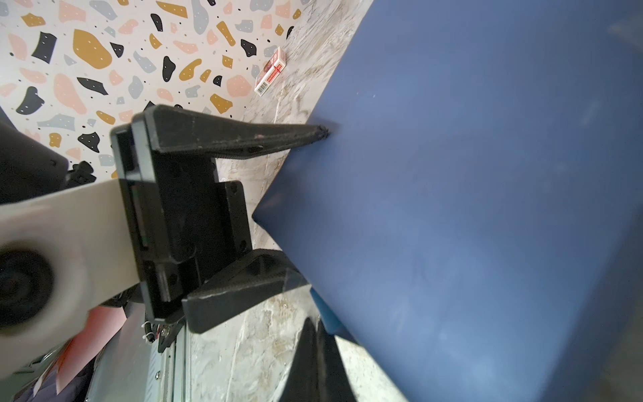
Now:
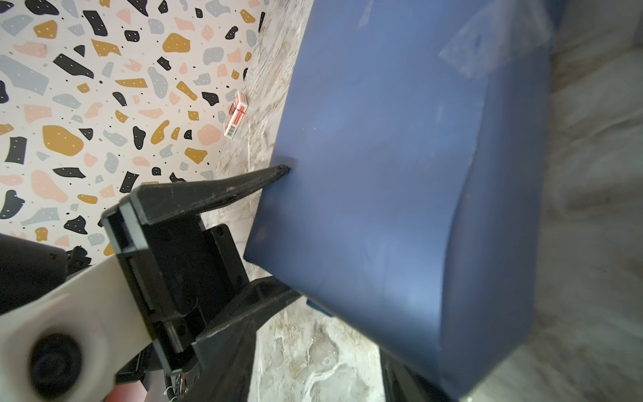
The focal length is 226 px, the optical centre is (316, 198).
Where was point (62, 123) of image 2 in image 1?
[94, 31]
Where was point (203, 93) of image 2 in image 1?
[242, 41]
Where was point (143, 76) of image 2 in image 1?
[185, 5]
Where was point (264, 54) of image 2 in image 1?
[315, 13]
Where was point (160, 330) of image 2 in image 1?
[151, 272]
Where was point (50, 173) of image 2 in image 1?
[74, 80]
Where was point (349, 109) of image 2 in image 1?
[442, 69]
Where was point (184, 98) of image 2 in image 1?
[222, 40]
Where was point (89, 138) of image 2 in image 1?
[119, 55]
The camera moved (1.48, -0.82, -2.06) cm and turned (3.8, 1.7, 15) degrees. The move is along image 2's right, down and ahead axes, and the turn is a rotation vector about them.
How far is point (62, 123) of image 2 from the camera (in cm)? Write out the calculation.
In image 1: (94, 31)
Lens distortion: small, but non-square pixels can throw off triangulation
Depth by eye ≈ 48.5 cm
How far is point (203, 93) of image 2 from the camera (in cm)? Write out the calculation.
In image 1: (242, 41)
Lens distortion: small, but non-square pixels can throw off triangulation
Depth by eye ≈ 60.8 cm
